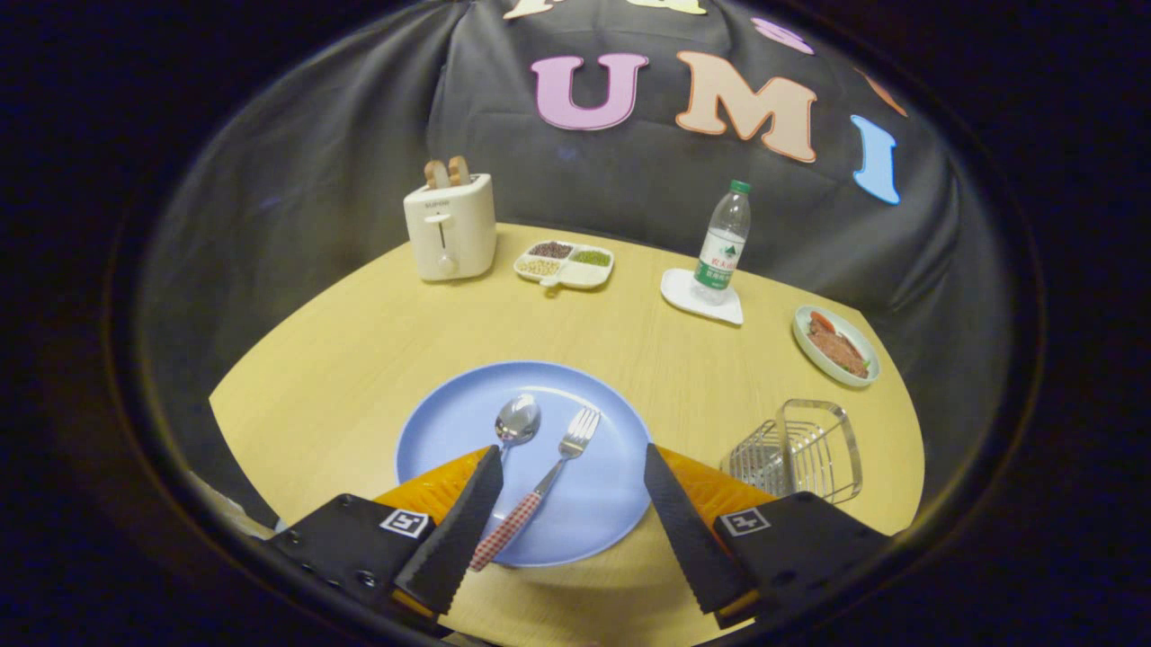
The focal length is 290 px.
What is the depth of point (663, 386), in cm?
30.3
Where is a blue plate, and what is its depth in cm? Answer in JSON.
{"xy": [450, 432], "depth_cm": 22.9}
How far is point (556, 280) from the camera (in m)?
0.430
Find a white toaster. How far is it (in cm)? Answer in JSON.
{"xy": [450, 229], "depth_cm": 37.7}
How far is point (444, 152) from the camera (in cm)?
64.3
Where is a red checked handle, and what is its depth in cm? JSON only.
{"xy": [505, 529], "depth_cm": 15.6}
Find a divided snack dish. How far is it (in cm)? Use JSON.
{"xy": [565, 262], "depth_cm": 48.5}
